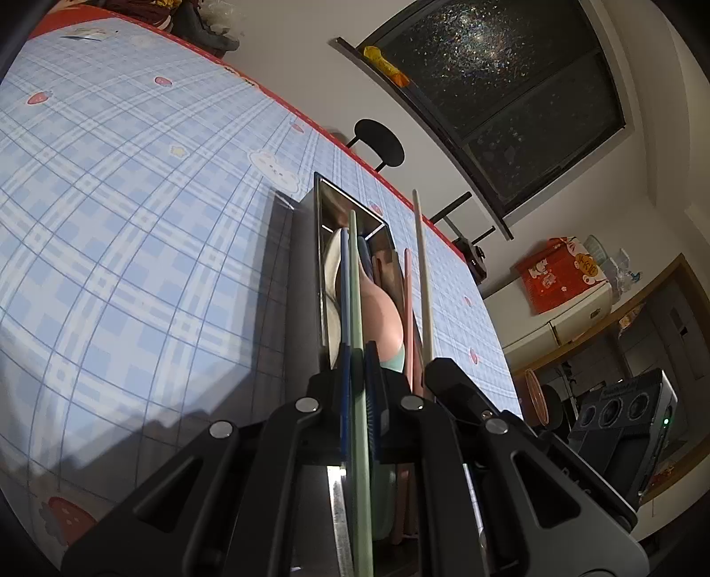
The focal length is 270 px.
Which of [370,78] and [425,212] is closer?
[370,78]

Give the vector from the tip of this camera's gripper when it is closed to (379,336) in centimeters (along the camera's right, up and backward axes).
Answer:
(1.5, 0.3, -3.7)

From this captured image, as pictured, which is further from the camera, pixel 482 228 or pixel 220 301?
pixel 482 228

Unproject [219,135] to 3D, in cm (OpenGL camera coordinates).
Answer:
(-13.3, 14.7, -21.7)

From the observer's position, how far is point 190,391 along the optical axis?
0.332 ft

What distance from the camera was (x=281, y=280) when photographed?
185 millimetres

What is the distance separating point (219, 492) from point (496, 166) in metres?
1.789

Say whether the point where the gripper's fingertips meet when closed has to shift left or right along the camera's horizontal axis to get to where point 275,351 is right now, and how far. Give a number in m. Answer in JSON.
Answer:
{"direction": "left", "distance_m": 0.046}

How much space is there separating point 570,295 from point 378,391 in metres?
1.843

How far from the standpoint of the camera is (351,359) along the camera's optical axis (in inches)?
4.55

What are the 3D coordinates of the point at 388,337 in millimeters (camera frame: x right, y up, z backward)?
(21, -33, -168)

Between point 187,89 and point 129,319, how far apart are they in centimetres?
28.7

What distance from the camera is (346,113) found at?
1037 mm

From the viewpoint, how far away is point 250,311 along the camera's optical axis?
0.497 ft

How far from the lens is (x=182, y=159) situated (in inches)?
6.54

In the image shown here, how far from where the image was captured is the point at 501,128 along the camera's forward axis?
119.6 centimetres

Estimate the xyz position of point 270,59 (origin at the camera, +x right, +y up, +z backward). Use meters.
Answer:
(-0.348, 0.927, -0.802)

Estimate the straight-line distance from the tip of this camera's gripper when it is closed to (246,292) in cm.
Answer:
7.7

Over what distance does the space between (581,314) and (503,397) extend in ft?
4.930

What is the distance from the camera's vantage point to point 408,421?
73 millimetres

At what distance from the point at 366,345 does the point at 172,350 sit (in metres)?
0.091

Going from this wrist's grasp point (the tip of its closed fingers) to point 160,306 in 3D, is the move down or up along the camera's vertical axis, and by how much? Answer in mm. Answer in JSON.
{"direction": "up", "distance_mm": 24}

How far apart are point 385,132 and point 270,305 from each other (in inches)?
40.08

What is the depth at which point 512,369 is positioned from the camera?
1.703m

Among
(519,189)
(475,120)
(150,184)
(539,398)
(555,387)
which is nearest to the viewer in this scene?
(150,184)

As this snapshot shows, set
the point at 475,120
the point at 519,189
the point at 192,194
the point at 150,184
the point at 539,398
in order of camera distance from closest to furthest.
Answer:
the point at 150,184, the point at 192,194, the point at 539,398, the point at 475,120, the point at 519,189
